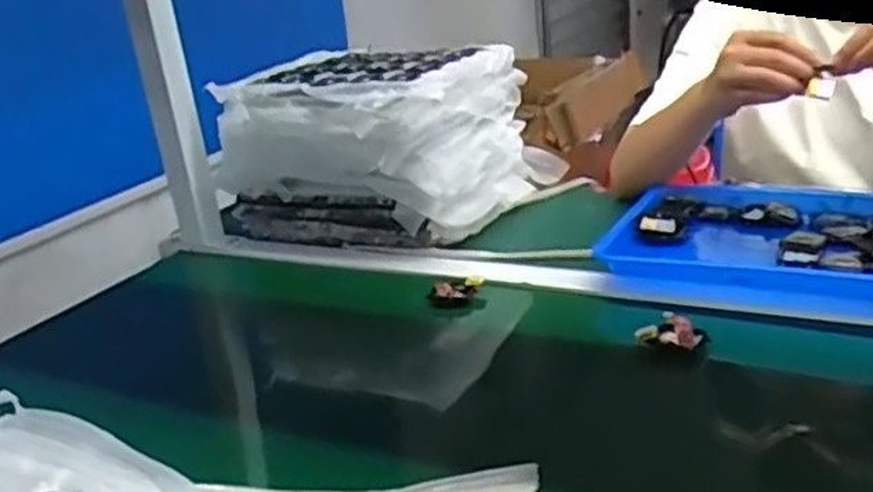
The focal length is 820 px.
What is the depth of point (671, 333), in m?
0.70
